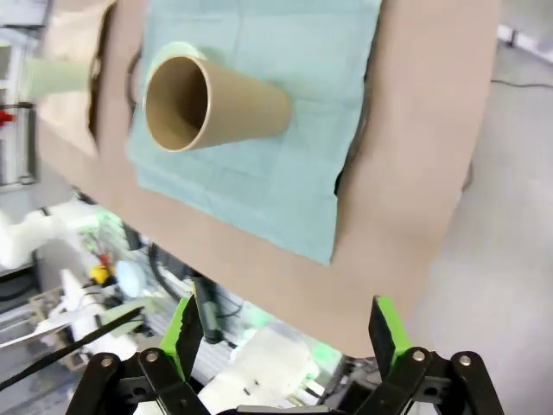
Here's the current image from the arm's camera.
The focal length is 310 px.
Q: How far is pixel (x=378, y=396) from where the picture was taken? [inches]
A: 2.9 in
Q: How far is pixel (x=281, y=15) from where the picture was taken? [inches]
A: 13.1 in
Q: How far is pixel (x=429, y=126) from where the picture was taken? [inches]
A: 11.7 in
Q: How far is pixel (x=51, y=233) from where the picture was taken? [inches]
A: 31.5 in
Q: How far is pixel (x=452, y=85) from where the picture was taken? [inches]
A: 10.7 in
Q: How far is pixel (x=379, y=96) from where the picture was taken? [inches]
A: 12.4 in
